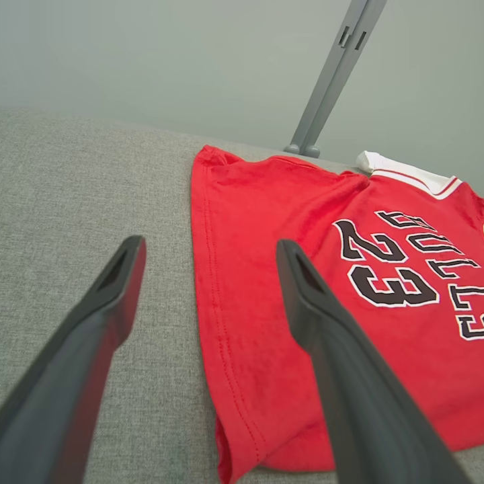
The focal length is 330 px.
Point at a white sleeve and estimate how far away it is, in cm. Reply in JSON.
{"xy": [438, 185], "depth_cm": 43.8}
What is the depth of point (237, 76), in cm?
65.1
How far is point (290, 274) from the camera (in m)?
0.09
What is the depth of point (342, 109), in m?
0.72
